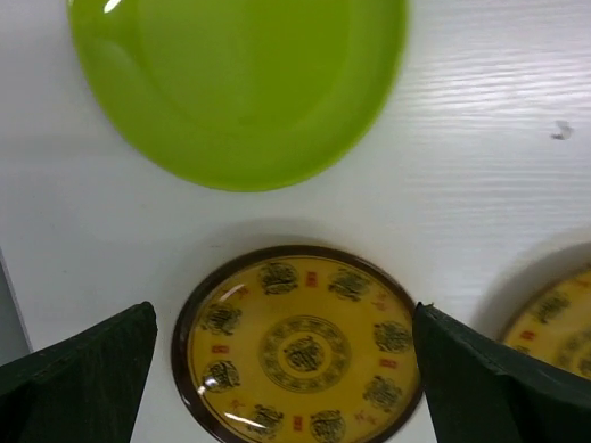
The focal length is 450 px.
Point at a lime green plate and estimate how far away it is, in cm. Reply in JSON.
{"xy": [244, 87], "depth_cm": 21.7}
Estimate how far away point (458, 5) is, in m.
0.205
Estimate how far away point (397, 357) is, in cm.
26.8
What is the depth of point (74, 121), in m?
0.230
